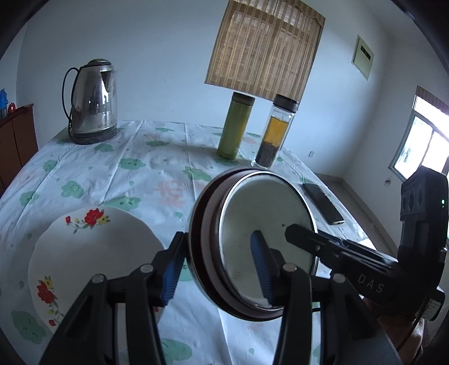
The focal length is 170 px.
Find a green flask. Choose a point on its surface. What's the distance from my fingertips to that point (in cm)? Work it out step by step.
Where the fingertips would meet: pixel (219, 236), depth ≈ 13.1 cm
Green flask: pixel (235, 126), depth ≈ 43.3 cm
Ahead = object depth − fingertip depth = 43.3 − 13.1 = 30.2 cm
Right of the fingertips ≈ 4.3 cm
Down from the fingertips ≈ -20.8 cm
Distance = √(ahead² + right² + down²) = √(30.2² + 4.3² + (-20.8)²) = 36.9 cm
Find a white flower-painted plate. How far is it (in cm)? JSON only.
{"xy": [92, 253], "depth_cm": 16.2}
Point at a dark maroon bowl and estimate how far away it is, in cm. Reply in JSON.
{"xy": [200, 241], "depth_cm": 10.2}
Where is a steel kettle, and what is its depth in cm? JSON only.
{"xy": [91, 101], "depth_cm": 33.1}
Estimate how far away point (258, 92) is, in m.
1.644
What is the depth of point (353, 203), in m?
2.353
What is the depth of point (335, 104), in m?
1.816
